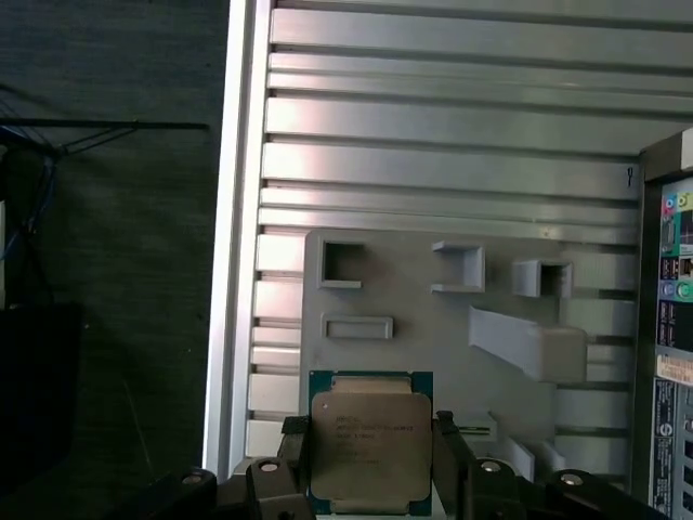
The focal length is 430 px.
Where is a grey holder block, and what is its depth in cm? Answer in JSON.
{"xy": [549, 354], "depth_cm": 22.3}
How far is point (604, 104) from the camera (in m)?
0.374
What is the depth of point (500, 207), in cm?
37.2
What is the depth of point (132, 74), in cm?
125.1
